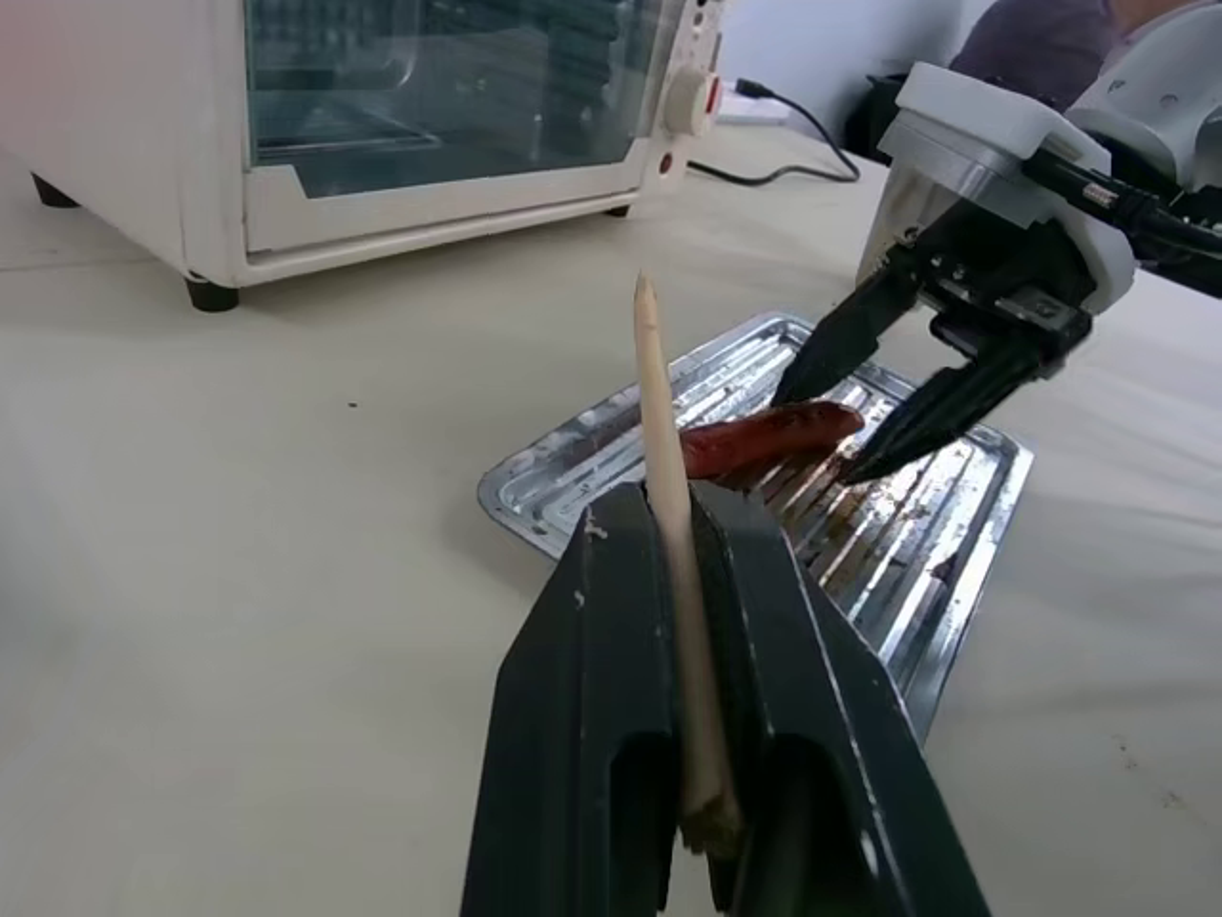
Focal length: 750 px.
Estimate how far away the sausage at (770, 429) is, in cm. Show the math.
Physical size ≈ 1.9 cm
Edges: (767, 411), (777, 459)
Size in pixels = √((777 - 767)² + (459 - 411)²) = 49 px
Distance = focal length × physical size / size in pixels = 750 × 1.9 / 49 = 29.1 cm
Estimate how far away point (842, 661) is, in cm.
6.4
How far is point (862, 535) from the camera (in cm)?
26.2
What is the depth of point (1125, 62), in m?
0.266
